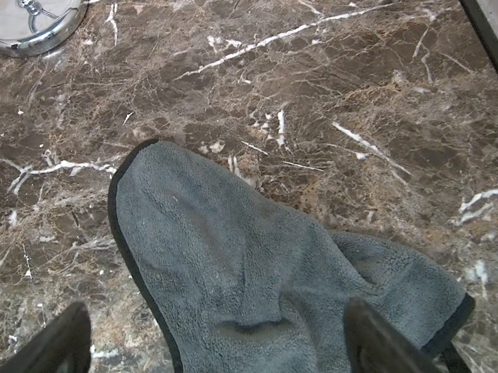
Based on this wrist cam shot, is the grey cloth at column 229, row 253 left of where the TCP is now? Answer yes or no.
No.

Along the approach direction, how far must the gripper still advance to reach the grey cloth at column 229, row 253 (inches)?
4.8 inches.

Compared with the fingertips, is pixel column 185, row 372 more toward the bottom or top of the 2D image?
Bottom.

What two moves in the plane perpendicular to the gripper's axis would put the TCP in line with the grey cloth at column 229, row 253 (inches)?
Right 0.4 inches / down 3.7 inches.

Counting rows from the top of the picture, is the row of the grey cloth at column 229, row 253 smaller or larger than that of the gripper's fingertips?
Smaller.

